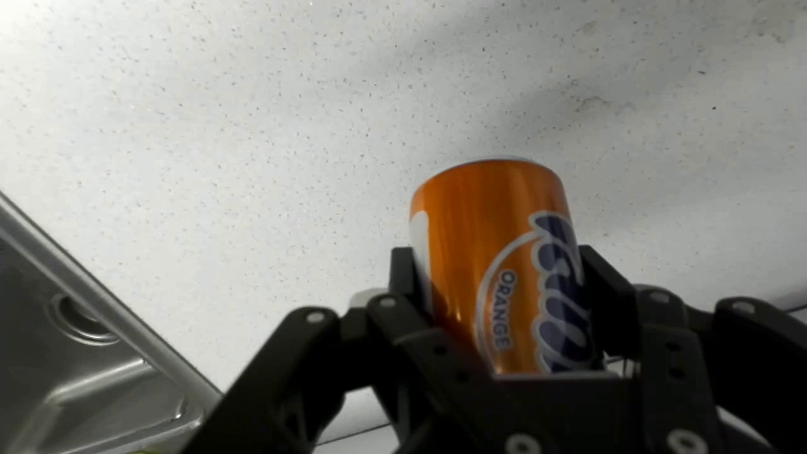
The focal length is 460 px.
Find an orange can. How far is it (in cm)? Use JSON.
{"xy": [498, 221], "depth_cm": 14.0}
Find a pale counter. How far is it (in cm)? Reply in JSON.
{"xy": [252, 152], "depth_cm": 41.1}
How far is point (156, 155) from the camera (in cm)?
41.2
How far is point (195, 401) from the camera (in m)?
0.61
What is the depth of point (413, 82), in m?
0.38
